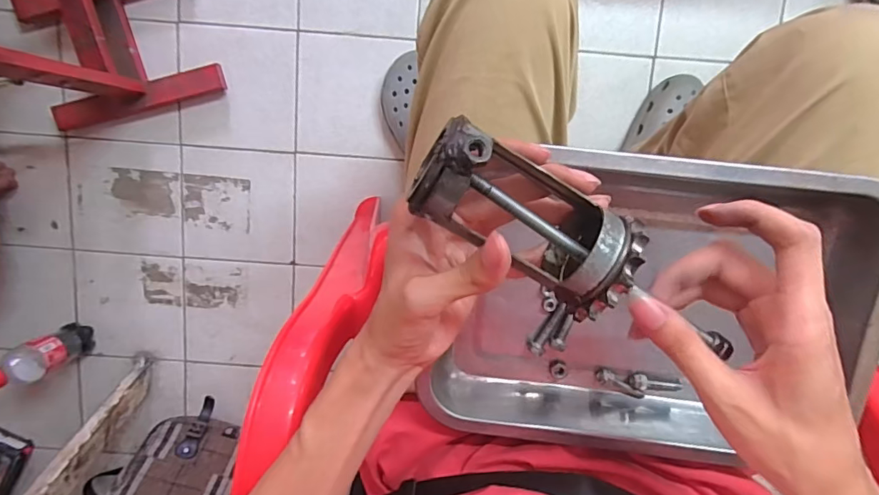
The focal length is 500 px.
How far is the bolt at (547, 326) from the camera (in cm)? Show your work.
Edges: (567, 307), (530, 351)
True size ≈ 4.4 cm
Size in pixels = √((567 - 530)² + (351 - 307)²) = 57 px
Depth = focal length × true size / size in pixels = 500 × 4.4 / 57 = 38.6 cm
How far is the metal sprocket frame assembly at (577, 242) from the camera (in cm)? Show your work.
Edges: (426, 157), (631, 287)
True size ≈ 11.4 cm
Size in pixels = √((631 - 426)² + (287 - 157)²) = 243 px
Depth = focal length × true size / size in pixels = 500 × 11.4 / 243 = 23.5 cm
